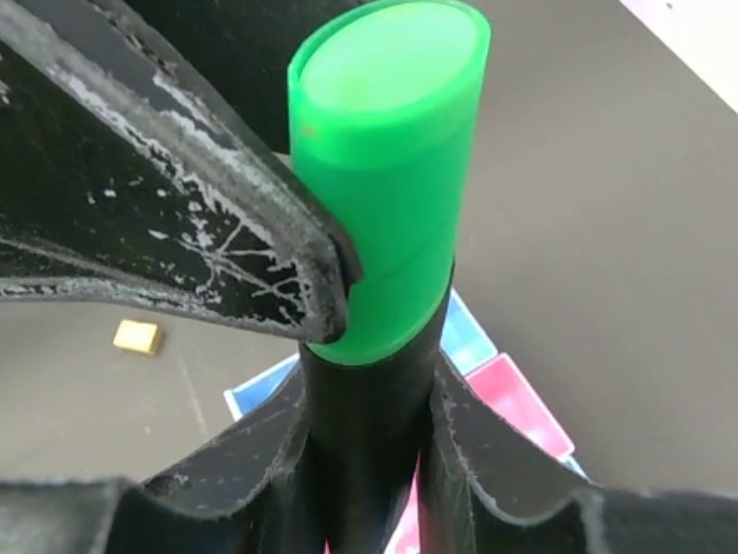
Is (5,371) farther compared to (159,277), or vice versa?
(5,371)

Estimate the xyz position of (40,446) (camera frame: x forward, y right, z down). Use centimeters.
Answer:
(52.2, -25.8, 13.3)

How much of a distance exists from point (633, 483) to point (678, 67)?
1.232 ft

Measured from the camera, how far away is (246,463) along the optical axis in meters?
0.08

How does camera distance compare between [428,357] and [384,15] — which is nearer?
[384,15]

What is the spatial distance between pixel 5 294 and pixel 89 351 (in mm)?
518

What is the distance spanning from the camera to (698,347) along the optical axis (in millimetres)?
469

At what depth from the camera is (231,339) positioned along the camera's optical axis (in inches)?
21.08

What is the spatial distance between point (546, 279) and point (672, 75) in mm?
237

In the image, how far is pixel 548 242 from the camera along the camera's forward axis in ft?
1.73

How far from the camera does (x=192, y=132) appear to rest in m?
0.06

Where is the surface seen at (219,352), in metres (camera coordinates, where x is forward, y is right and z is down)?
(0.531, -0.120, 0.061)

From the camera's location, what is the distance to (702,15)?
0.54 meters

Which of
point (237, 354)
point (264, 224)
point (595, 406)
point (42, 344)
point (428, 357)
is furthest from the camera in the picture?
point (42, 344)

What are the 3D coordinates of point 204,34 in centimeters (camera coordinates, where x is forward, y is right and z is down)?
(8.3, -2.1, -3.1)

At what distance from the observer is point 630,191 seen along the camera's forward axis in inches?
21.03

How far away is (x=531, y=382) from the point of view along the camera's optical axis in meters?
0.48

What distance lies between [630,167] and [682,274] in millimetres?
105

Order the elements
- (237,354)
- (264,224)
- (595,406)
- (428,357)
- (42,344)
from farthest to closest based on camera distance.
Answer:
(42,344) > (237,354) > (595,406) > (428,357) > (264,224)

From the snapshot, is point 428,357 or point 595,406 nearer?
point 428,357

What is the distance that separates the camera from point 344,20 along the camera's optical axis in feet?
0.22

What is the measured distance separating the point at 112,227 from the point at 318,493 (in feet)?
0.11

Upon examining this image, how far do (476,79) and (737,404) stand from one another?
0.47 m
